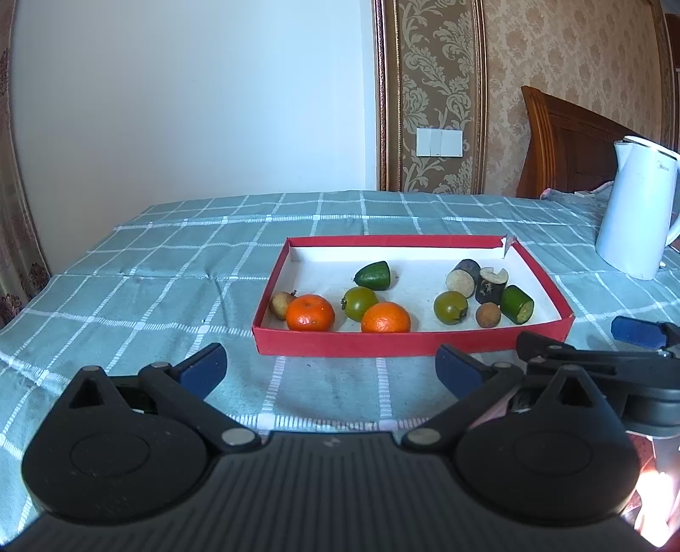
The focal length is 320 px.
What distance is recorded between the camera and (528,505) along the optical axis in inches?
1.34

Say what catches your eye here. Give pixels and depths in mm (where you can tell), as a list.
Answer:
- wooden headboard (565,140): 939 mm
- shallow red tray (408,343): 254 mm
- white electric kettle (636,212)

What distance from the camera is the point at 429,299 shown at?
33.9cm

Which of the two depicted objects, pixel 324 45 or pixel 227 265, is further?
pixel 324 45

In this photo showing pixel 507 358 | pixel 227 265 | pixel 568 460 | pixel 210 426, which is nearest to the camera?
pixel 568 460

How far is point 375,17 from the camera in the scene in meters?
0.68

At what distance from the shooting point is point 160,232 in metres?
0.56

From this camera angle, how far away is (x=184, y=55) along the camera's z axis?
69.9 cm

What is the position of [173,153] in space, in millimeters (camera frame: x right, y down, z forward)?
(-480, -351, 836)

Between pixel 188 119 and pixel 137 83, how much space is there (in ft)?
0.73

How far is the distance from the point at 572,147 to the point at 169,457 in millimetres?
1480

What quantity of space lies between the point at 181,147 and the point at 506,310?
930 millimetres

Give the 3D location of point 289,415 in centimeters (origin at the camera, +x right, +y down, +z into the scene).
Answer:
(-3.1, 10.9, 21.8)

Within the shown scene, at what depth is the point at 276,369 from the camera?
261 millimetres

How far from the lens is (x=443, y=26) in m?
0.72

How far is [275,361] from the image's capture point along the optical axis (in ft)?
0.89

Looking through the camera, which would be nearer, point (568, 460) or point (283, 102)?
point (568, 460)

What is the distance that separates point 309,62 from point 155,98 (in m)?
0.47
